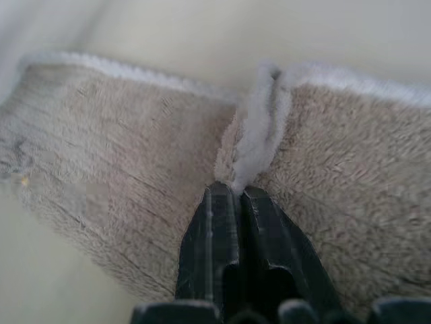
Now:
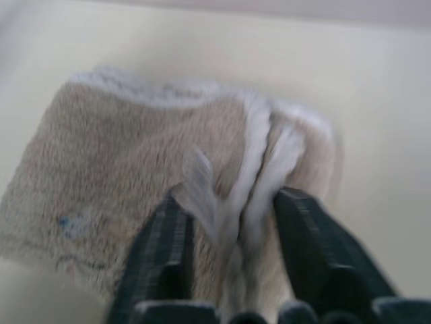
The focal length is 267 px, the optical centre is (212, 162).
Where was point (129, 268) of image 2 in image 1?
on the gripper
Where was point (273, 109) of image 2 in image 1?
moved
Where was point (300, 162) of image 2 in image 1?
moved
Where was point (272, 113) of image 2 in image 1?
moved
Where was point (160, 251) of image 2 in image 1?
on the gripper
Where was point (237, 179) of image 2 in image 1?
moved
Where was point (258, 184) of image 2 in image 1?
moved
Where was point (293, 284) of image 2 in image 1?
on the gripper
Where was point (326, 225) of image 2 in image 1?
on the gripper
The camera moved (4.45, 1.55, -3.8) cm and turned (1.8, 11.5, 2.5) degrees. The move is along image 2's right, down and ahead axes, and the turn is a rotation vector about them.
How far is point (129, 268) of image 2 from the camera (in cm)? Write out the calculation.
In image 1: it moves with the camera, so can't triangulate
Estimated depth ≈ 6.0 cm
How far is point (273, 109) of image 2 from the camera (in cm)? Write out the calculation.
In image 1: it moved, so can't triangulate
Estimated depth ≈ 11.6 cm
